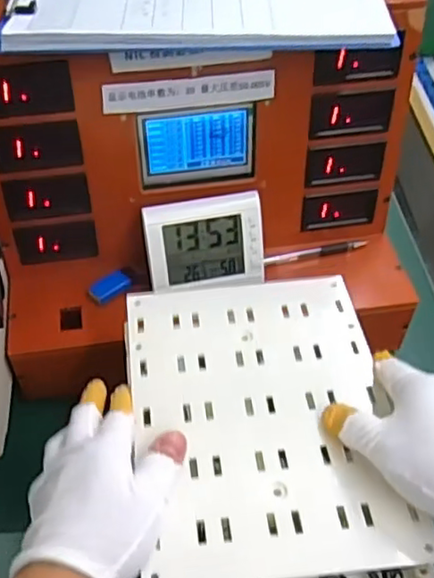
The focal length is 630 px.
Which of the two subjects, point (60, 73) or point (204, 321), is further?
point (60, 73)

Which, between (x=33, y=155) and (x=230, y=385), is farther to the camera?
(x=33, y=155)

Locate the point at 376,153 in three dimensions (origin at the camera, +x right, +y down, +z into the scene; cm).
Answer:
(15.4, -13.0, 63.2)

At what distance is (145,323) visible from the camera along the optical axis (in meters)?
0.480

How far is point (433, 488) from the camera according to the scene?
33.9cm

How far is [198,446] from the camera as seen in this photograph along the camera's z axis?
403mm

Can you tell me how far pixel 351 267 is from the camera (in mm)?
674

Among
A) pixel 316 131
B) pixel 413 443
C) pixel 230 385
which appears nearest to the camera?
pixel 413 443

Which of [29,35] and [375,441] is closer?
[375,441]

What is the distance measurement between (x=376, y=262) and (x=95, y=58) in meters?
0.341

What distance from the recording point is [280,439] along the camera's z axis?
0.407 meters

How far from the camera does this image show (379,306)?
653mm

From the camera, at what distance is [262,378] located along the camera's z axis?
17.41 inches

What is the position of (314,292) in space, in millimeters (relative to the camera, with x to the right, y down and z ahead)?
(77, 3, 504)

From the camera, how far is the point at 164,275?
0.598 metres

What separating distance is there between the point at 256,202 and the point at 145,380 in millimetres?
231

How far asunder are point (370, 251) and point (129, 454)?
0.391 m

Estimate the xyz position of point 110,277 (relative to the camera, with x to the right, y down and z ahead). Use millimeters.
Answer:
(-107, -11, 626)

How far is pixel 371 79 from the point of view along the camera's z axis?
23.14 inches

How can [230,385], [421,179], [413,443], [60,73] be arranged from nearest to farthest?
[413,443] < [230,385] < [60,73] < [421,179]

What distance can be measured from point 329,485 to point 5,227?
40.1 cm

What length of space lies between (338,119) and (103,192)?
0.231m

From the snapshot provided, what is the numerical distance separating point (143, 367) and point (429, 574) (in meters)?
0.228
